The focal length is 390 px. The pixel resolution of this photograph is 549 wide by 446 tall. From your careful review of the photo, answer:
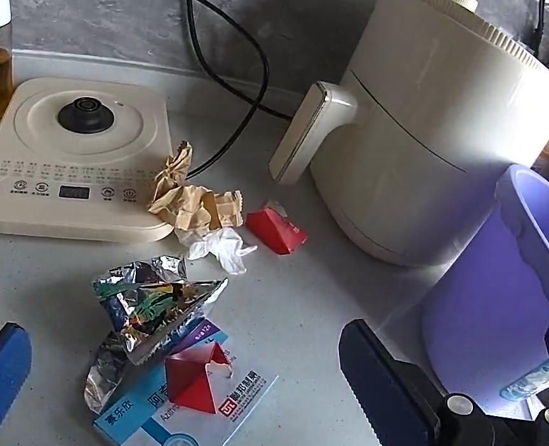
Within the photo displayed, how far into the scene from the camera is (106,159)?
1.024 feet

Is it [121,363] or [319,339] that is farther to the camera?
[319,339]

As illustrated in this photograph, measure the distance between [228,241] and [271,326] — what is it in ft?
0.253

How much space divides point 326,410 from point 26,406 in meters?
0.204

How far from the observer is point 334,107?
334 millimetres

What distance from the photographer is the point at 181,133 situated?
422mm

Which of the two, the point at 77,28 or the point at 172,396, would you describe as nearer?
the point at 172,396

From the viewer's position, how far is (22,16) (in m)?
0.320

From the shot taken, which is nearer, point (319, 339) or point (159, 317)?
point (159, 317)

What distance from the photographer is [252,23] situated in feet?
1.352

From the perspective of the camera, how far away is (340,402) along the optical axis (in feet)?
0.896

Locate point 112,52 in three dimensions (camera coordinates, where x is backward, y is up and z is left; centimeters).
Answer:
(-39.1, 19.8, 17.8)

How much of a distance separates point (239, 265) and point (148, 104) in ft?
0.681

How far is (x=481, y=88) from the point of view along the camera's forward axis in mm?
268

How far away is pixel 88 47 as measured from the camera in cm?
37.8

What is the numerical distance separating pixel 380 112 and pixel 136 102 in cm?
25.2

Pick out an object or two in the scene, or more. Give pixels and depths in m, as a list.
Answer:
- foil wrapper [149, 312]: 0.221 m

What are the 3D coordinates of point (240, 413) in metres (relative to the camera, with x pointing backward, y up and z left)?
(-0.216, -0.114, 0.016)
